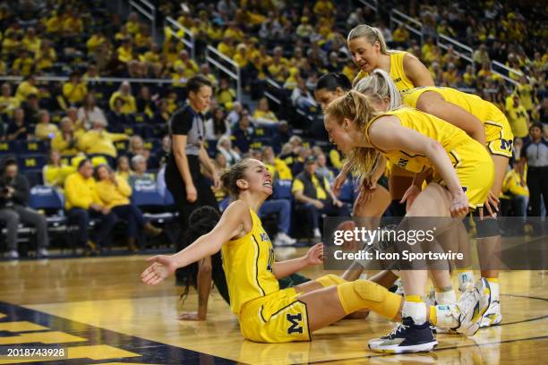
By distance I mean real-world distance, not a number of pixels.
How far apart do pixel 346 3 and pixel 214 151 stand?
9481 millimetres

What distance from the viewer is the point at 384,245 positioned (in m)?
4.57

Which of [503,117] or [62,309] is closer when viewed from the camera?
[503,117]

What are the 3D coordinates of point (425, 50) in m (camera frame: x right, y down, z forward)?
(3.12, -2.72, 18.64)

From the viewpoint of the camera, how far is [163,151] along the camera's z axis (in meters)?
13.3

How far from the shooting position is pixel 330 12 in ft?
69.1

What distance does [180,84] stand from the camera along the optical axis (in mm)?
15469

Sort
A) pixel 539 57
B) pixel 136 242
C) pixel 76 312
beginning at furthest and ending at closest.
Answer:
pixel 539 57 > pixel 136 242 > pixel 76 312

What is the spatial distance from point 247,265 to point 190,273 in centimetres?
135

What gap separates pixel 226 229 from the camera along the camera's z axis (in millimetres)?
4562

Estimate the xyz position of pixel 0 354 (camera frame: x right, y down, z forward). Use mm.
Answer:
(-1319, 831, 4367)

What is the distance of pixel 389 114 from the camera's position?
4.34 m

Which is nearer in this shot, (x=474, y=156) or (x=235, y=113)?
(x=474, y=156)

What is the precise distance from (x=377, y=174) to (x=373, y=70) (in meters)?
0.81

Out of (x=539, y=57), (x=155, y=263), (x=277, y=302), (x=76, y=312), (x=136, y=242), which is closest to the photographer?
(x=155, y=263)

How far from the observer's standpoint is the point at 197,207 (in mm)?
7277

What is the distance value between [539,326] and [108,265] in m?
6.04

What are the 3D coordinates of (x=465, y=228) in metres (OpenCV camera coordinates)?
(1.06, 0.26, 5.03)

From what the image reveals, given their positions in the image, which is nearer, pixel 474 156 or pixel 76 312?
pixel 474 156

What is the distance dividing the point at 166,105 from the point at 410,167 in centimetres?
1057

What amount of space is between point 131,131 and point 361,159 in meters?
9.62

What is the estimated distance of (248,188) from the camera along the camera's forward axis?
4820mm

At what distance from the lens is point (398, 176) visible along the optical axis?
541 cm
